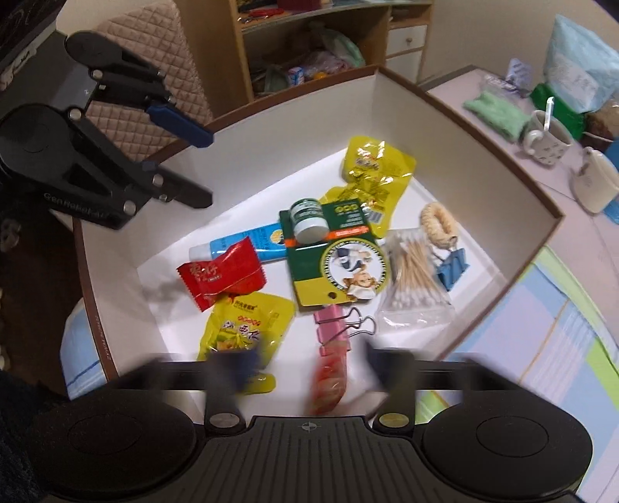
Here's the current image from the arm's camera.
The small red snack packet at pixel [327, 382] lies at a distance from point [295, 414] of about 4.3 cm.
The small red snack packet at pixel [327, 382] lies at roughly 22.4 cm from the camera.
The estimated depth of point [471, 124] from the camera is 21.1 cm.
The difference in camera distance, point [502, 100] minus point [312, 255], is 12.5 cm.
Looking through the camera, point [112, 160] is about 11.0 cm away.
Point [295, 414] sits 22.7 cm from the camera.
